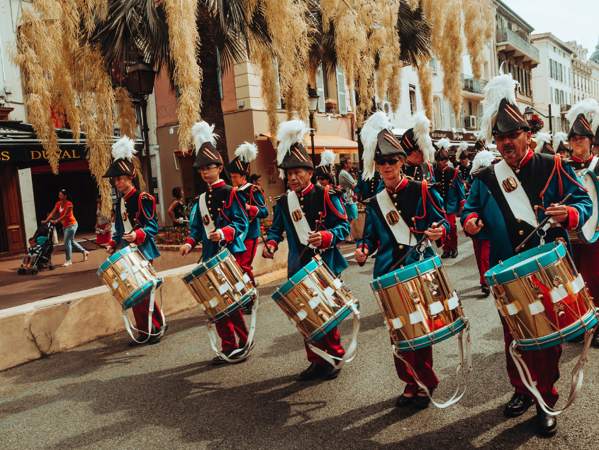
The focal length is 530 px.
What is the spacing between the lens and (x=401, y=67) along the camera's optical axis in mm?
13304

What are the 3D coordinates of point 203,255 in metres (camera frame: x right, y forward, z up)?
(-0.97, 5.30, -0.31)

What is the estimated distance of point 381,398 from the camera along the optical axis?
12.8 ft

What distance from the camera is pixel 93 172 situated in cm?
885

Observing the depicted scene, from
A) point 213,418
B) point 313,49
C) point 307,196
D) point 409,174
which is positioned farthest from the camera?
point 313,49

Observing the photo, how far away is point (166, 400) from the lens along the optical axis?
13.6 feet

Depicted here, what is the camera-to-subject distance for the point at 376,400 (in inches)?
152

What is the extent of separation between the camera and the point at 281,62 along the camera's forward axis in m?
9.46

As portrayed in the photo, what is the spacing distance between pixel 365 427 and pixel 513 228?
1601mm

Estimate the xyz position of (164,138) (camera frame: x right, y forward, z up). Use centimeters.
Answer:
(-547, 2144, 350)

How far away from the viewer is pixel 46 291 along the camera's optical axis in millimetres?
8955

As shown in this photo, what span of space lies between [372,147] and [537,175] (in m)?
1.19

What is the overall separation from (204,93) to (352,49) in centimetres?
297

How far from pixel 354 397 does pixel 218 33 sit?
8428 millimetres

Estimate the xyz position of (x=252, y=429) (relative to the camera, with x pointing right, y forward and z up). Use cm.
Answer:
(-32, 356, -136)

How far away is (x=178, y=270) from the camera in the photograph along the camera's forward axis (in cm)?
723

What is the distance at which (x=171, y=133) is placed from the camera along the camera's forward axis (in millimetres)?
21128

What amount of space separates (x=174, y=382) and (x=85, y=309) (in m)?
1.88

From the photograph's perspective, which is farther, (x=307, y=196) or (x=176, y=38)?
(x=176, y=38)

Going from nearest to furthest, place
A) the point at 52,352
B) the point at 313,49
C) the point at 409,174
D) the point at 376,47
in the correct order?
the point at 52,352, the point at 409,174, the point at 376,47, the point at 313,49

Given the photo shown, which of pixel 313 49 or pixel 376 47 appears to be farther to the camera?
pixel 313 49

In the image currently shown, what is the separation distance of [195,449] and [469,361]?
1780 mm

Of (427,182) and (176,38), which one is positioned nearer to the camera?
(427,182)
